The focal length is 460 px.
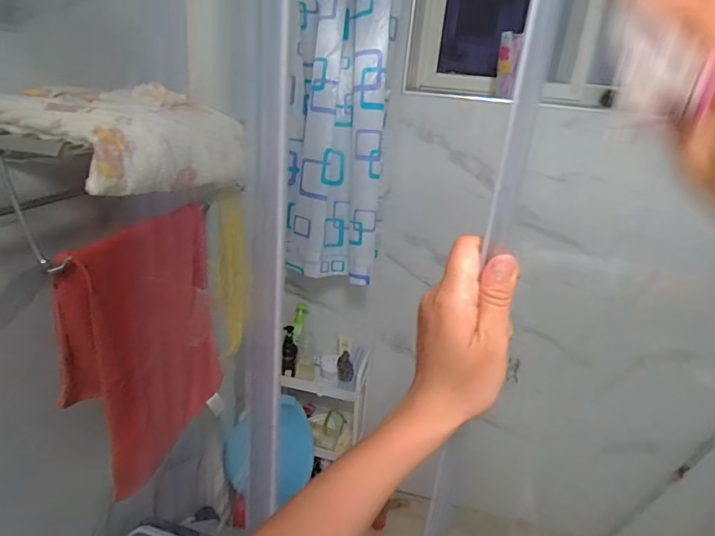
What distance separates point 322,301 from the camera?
5.327 ft

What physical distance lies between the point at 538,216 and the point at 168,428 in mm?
1207

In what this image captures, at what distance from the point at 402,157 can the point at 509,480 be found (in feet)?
3.805

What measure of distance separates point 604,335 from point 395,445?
4.732 ft

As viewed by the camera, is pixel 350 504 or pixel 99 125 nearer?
pixel 350 504

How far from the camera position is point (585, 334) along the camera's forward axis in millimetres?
1527

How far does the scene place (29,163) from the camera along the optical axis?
62.0 centimetres

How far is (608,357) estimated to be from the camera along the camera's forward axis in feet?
4.991

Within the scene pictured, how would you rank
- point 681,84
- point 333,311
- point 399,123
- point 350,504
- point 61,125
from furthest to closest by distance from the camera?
point 333,311
point 399,123
point 61,125
point 350,504
point 681,84

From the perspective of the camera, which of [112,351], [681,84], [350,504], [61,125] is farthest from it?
[112,351]

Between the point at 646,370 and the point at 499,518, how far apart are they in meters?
0.701

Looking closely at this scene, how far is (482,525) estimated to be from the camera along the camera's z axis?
155.5 centimetres

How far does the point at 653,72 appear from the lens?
0.741ft

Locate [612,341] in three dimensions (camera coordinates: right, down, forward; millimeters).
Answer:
(840, 240, 1511)

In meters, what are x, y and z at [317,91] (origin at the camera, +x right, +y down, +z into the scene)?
(-0.113, -0.499, 1.292)

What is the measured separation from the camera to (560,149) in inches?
54.54

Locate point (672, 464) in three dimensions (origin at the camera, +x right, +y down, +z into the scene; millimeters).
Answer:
(1087, 679, 1585)

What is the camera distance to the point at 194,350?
90.6 cm

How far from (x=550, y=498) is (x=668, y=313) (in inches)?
29.04

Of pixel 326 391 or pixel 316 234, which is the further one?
pixel 326 391

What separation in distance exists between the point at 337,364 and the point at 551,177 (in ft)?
3.083

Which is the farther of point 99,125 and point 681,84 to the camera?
point 99,125

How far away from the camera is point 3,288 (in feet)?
2.206
